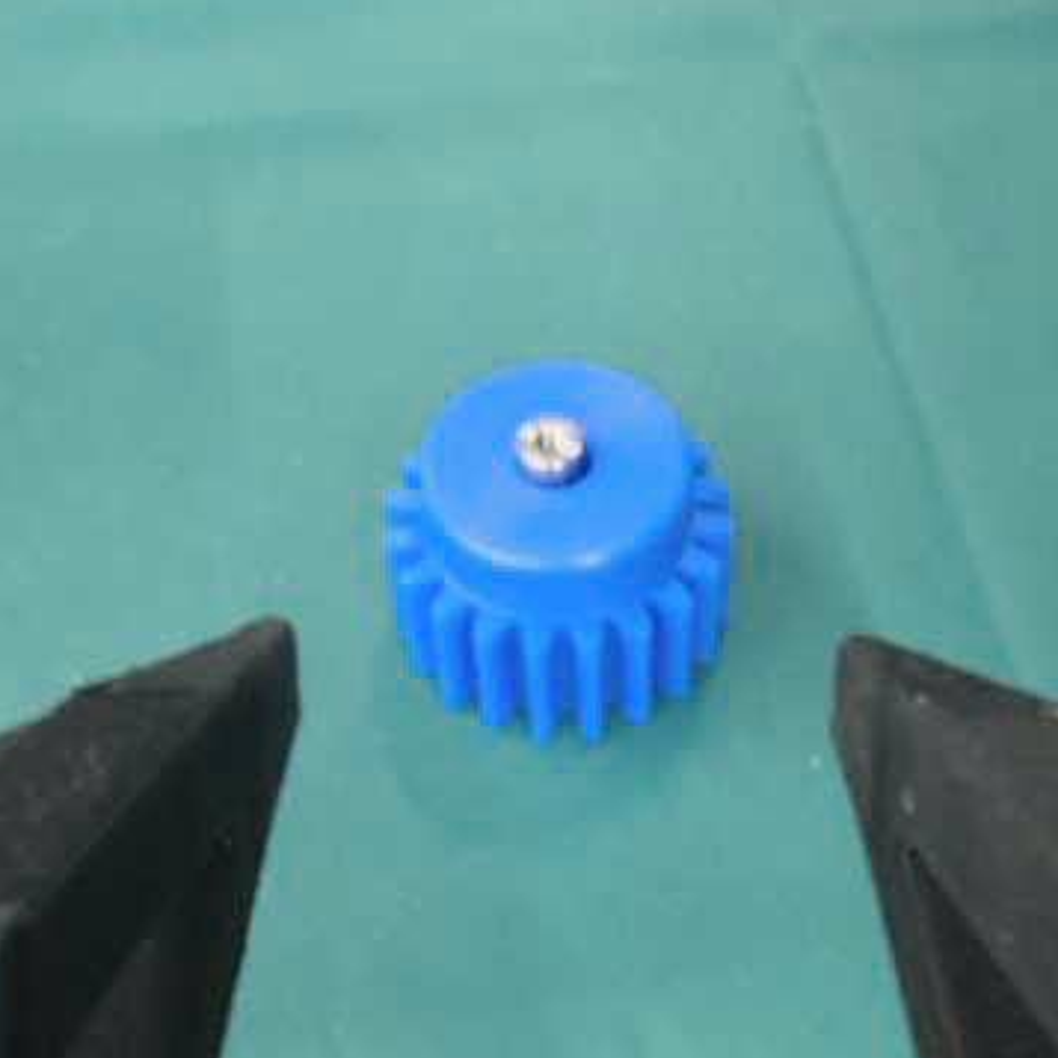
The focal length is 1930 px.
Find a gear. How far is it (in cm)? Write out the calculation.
Pixel: (558, 540)
Opposite edges: (558, 363), (558, 727)
Size in pixels = 727 - 363 = 364 px
Real size: about 6.8 cm
Depth = focal length * real size / size in pixels = 1930 * 6.8 / 364 = 36.1 cm
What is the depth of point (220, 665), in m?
0.136
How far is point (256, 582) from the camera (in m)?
0.383
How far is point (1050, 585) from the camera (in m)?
0.377
